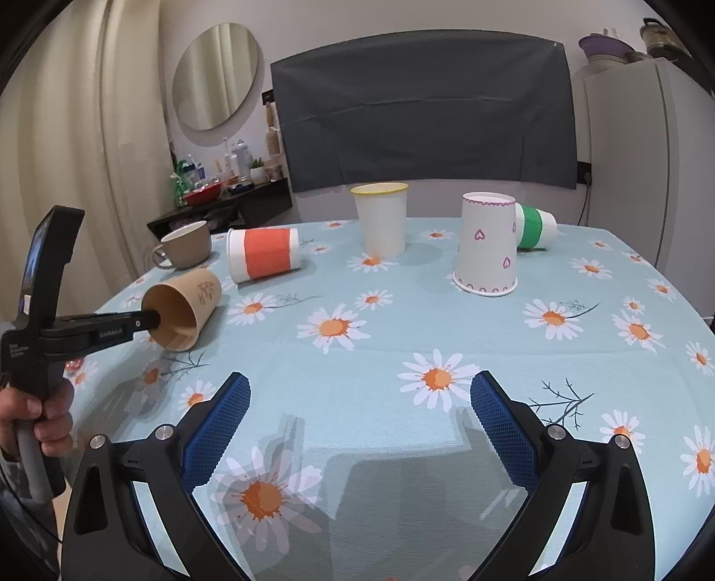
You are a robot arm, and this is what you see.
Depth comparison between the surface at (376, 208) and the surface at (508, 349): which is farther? The surface at (376, 208)
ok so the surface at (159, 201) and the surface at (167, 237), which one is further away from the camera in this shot The surface at (159, 201)
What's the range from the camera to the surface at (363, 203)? 315 millimetres
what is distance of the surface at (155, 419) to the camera 159 millimetres
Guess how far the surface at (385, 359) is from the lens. 198 millimetres
